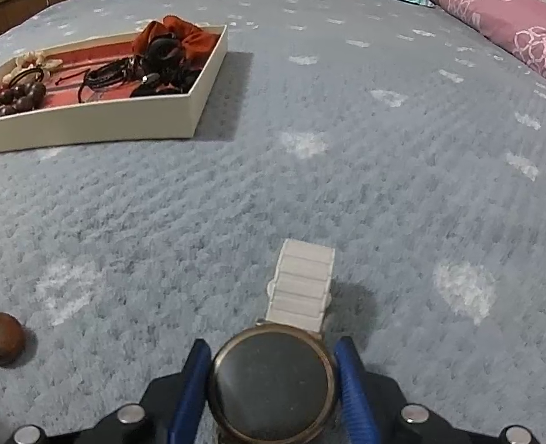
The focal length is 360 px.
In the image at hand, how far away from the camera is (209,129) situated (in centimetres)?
26.7

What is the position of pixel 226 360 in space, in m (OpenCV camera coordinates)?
(-0.014, 0.043, 0.105)

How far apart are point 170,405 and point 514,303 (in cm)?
16.7

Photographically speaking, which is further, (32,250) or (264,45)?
(264,45)

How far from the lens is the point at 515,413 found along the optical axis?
10.7cm

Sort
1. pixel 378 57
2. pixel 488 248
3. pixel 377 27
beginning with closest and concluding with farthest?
pixel 488 248 < pixel 378 57 < pixel 377 27

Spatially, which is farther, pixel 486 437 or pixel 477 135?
pixel 477 135

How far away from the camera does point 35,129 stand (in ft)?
0.778

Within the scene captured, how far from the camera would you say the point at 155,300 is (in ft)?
0.504

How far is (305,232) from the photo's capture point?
186 mm

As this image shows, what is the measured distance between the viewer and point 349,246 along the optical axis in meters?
0.180

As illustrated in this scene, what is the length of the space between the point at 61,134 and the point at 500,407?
12.79 inches

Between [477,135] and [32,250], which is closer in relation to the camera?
[32,250]

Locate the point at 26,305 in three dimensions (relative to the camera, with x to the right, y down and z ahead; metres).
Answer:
(-0.122, 0.039, 0.144)

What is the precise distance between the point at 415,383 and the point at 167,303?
0.363 feet

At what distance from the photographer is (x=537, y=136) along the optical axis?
0.308 meters

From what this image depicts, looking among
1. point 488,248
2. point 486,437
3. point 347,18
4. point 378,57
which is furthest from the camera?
point 347,18

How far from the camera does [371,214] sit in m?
0.198

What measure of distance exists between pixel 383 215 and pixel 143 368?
0.147m

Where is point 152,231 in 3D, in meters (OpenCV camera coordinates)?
(-0.064, 0.004, 0.185)

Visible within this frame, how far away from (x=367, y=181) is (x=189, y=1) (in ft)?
2.989

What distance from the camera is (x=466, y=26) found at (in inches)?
37.26

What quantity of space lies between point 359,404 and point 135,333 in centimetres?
10.1
